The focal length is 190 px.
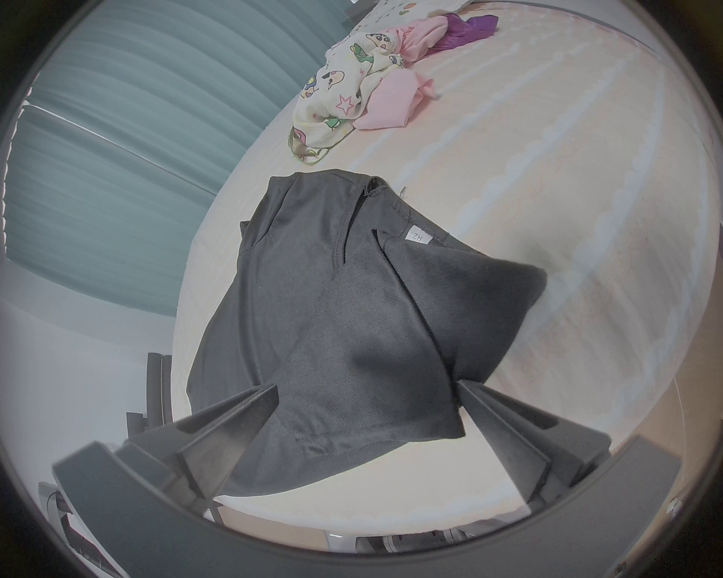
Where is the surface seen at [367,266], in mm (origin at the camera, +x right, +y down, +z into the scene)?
(5, -18, 153)

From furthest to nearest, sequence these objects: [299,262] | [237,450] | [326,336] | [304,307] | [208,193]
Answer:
[208,193]
[299,262]
[304,307]
[326,336]
[237,450]

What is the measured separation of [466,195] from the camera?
0.411 feet

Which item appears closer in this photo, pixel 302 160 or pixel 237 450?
pixel 237 450

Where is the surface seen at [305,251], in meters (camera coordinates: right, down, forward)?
(-0.060, -0.041, 0.204)

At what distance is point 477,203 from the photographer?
119mm

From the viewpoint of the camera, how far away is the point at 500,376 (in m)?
0.09

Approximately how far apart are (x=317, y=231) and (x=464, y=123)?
18.7 cm

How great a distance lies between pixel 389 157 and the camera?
180 millimetres

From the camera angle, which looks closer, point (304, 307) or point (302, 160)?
point (304, 307)

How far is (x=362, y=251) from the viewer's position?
0.525 feet

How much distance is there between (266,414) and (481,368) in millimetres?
112

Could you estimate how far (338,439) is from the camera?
11.5cm

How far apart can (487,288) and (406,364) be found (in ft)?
0.21

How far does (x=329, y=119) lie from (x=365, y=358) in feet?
0.99

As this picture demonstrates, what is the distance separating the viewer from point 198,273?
1.864 feet

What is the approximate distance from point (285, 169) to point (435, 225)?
34.1 cm

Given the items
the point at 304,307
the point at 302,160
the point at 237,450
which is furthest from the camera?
the point at 302,160

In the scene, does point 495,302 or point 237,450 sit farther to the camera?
point 495,302

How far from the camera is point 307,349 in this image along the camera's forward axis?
159mm

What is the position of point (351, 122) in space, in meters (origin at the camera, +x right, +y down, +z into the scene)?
(-0.014, -0.237, 0.224)

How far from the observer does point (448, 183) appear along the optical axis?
0.14 meters

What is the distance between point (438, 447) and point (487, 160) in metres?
0.20
